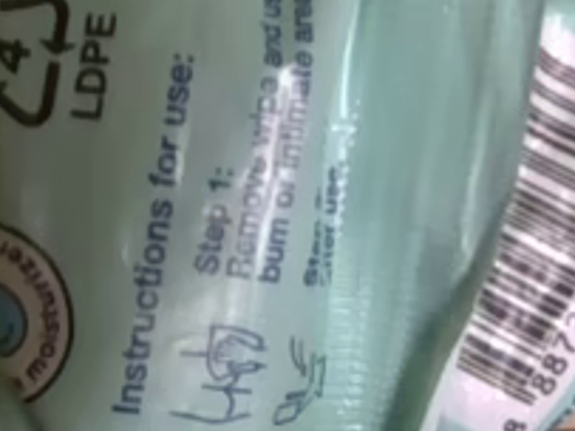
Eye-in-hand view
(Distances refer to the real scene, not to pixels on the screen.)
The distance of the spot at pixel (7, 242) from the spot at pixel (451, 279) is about 0.032m.
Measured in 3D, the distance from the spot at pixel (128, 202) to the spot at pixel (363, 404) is 0.022m.
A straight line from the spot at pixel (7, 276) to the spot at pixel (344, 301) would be 0.024m long.
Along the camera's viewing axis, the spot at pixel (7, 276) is 0.062m out.
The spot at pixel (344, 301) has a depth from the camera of 0.066m.
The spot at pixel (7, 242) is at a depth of 0.063m.
